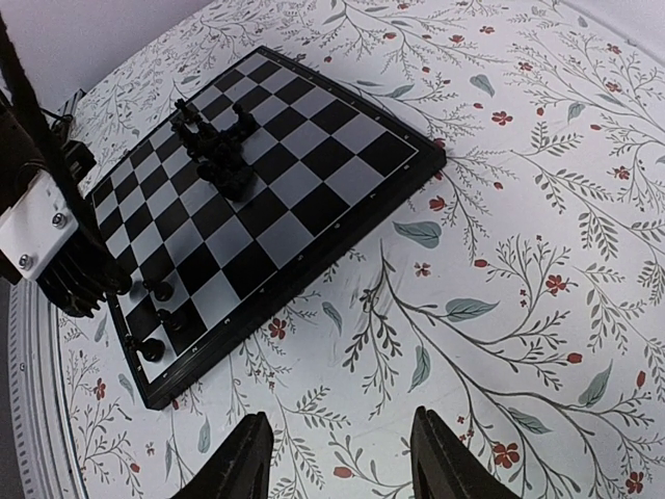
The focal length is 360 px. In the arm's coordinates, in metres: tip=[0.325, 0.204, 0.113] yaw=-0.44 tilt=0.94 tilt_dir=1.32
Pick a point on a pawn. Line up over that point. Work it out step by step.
Pawn: at (162, 290)
Where the gripper would land: (387, 420)
Offset right in the image ≈ -0.154 m
Offset up in the image ≈ 0.089 m
Image right, in the arm's axes = (cos(yaw), sin(yaw)) = (cos(-0.44), sin(-0.44)) = (0.905, -0.426)
Image up, in the arm's axes = (-sin(yaw), cos(yaw)) = (0.426, 0.905)
Move = offset right * image right + offset up * image up = -0.154 * (0.905, -0.426) + 0.089 * (0.426, 0.905) = (-0.101, 0.146) m
New position = tip + move = (0.325, 0.204) + (-0.101, 0.146) = (0.224, 0.350) m
Length of the move = sqrt((-0.101)^2 + 0.146^2) = 0.178 m
Lined up to begin with (within 0.02 m)? 0.178 >= 0.02, so no
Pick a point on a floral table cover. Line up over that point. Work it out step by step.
Floral table cover: at (500, 307)
Where the gripper would land: (387, 420)
Offset right in the image ≈ 0.074 m
Offset up in the image ≈ 0.059 m
Image right, in the arm's axes = (cos(yaw), sin(yaw)) = (cos(-0.44), sin(-0.44)) = (0.905, -0.426)
Image up, in the arm's axes = (-sin(yaw), cos(yaw)) = (0.426, 0.905)
Move = offset right * image right + offset up * image up = 0.074 * (0.905, -0.426) + 0.059 * (0.426, 0.905) = (0.092, 0.022) m
New position = tip + move = (0.325, 0.204) + (0.092, 0.022) = (0.417, 0.226) m
Length of the move = sqrt(0.092^2 + 0.022^2) = 0.095 m
Lined up to begin with (within 0.02 m)? 0.095 >= 0.02, so no
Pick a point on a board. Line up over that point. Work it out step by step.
Board: at (336, 163)
Where the gripper would land: (387, 420)
Offset right in the image ≈ -0.021 m
Offset up in the image ≈ 0.176 m
Image right, in the arm's axes = (cos(yaw), sin(yaw)) = (cos(-0.44), sin(-0.44)) = (0.905, -0.426)
Image up, in the arm's axes = (-sin(yaw), cos(yaw)) = (0.426, 0.905)
Move = offset right * image right + offset up * image up = -0.021 * (0.905, -0.426) + 0.176 * (0.426, 0.905) = (0.056, 0.168) m
New position = tip + move = (0.325, 0.204) + (0.056, 0.168) = (0.381, 0.372) m
Length of the move = sqrt(0.056^2 + 0.168^2) = 0.177 m
Lined up to begin with (within 0.02 m)? 0.177 >= 0.02, so no
